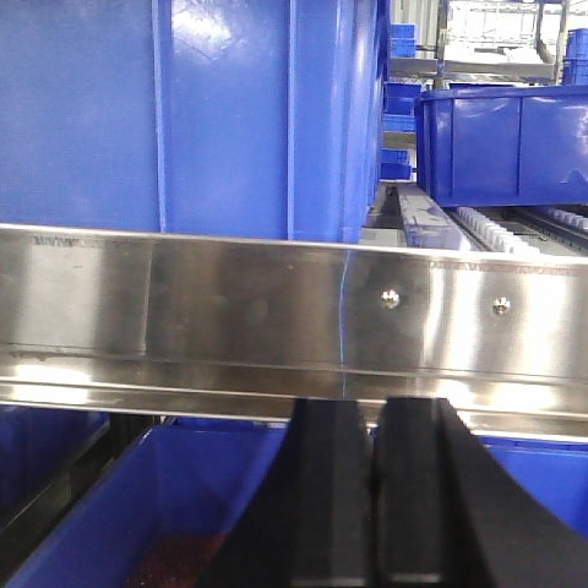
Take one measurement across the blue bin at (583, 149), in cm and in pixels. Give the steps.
Real size ≈ 16.7 cm
Edges: (582, 86), (584, 203)
Size in pixels = √((584 - 582)² + (203 - 86)²) = 117 px
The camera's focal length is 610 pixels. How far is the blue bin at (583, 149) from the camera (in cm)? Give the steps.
Depth = focal length · real size / size in pixels = 610 · 16.7 / 117 = 87.1 cm
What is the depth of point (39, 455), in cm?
81.0
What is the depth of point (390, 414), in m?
0.11
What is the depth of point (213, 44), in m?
0.30
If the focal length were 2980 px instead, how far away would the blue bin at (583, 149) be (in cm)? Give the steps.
Depth = focal length · real size / size in pixels = 2980 · 16.7 / 117 = 425.4 cm
